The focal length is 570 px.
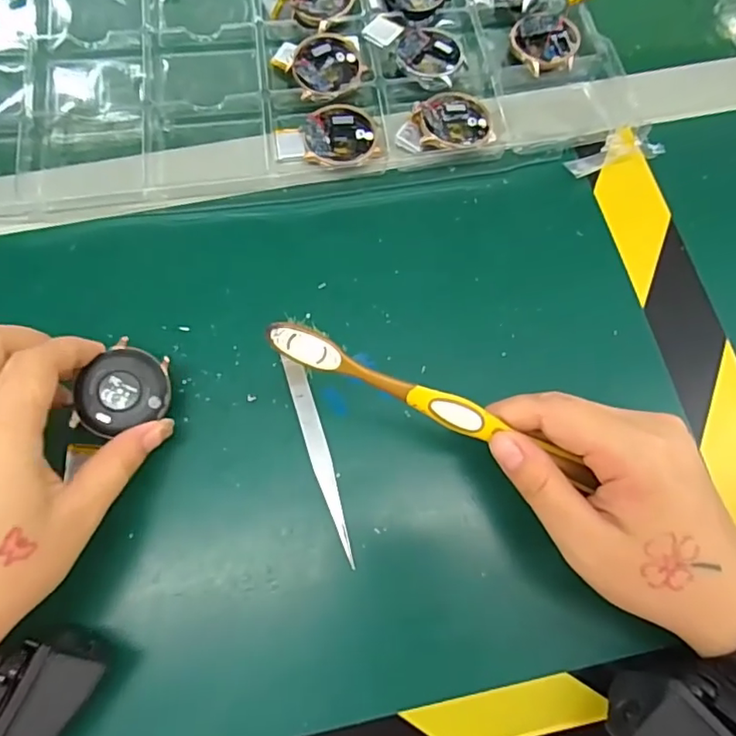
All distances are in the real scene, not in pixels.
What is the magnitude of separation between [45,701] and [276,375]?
0.167 m

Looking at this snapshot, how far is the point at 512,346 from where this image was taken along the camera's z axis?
310mm

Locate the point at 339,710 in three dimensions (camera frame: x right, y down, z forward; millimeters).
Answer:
(-13, 150, 255)

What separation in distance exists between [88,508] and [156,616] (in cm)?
6.5

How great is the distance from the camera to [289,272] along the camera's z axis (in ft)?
1.057

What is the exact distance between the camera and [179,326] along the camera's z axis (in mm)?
310

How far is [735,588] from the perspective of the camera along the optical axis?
219mm

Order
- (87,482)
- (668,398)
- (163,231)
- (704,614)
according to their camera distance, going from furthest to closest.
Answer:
(163,231), (668,398), (87,482), (704,614)

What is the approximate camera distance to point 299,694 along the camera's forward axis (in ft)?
0.842

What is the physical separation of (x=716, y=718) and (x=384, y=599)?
136 mm

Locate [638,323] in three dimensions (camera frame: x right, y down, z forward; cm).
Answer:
(15.0, -2.5, 31.4)

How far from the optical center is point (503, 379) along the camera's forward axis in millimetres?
302

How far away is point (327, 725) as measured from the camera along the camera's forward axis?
9.98 inches

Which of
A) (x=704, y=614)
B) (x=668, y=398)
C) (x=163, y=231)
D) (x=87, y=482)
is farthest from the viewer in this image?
(x=163, y=231)

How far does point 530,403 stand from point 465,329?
3.11 inches

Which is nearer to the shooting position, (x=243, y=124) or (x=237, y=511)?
(x=237, y=511)

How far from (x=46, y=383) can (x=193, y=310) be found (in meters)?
0.093

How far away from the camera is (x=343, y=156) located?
33.6cm

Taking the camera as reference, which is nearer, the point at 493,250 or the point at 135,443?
the point at 135,443

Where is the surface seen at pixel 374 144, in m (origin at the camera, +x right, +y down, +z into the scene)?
(0.004, -0.135, 0.338)

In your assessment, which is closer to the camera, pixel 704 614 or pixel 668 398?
pixel 704 614

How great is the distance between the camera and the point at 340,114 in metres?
0.345

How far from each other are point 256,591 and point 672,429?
0.196 m
